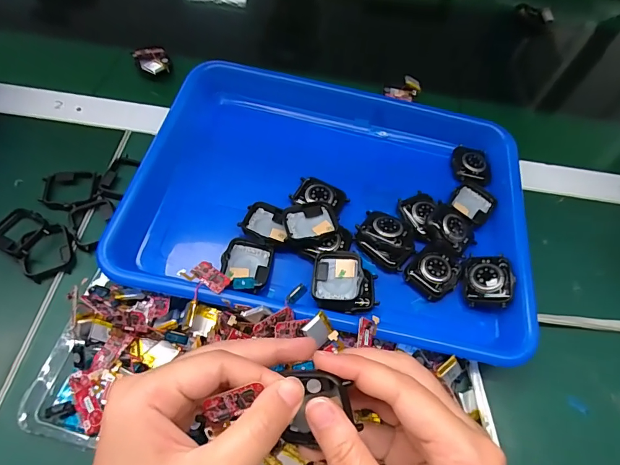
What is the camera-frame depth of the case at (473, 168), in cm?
38.5
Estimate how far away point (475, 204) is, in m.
0.36
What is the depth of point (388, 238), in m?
0.32
